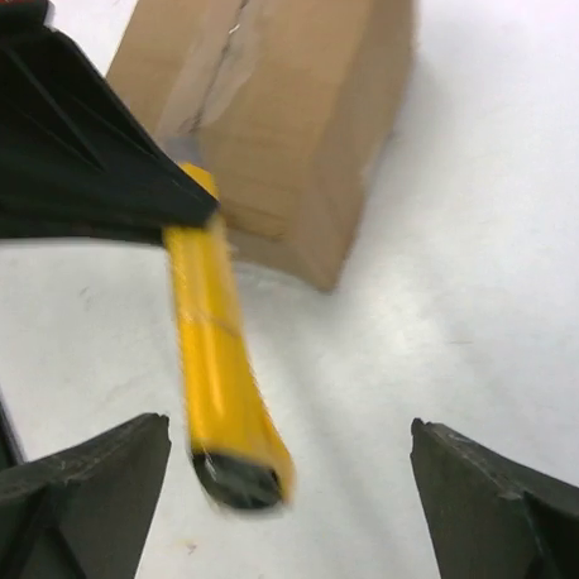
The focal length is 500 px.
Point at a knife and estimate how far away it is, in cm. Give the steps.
Location: (214, 365)
Opposite edges: (175, 226), (255, 508)
Span in pixels = √((255 − 175)² + (508 − 226)²) = 293 px
True span ≈ 8.6 cm
Depth = focal length × true span / span in pixels = 500 × 8.6 / 293 = 14.7 cm
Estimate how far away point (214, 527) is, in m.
0.389
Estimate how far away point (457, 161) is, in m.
0.413
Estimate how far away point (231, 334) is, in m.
0.144
